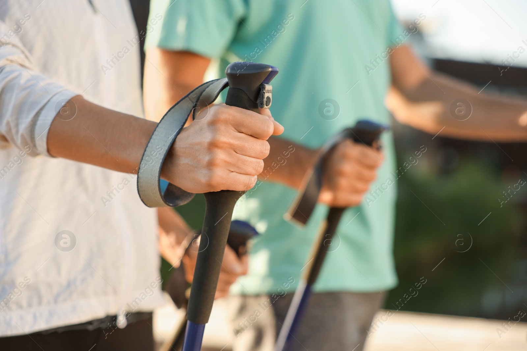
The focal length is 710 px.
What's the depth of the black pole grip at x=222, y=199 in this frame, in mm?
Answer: 688 mm
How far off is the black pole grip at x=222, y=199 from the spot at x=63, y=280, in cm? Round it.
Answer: 29 cm
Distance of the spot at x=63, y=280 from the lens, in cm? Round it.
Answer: 86 cm
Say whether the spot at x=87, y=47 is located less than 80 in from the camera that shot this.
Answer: yes
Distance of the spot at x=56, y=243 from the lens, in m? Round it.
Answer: 0.86 m
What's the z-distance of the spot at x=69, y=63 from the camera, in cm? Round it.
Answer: 88 cm
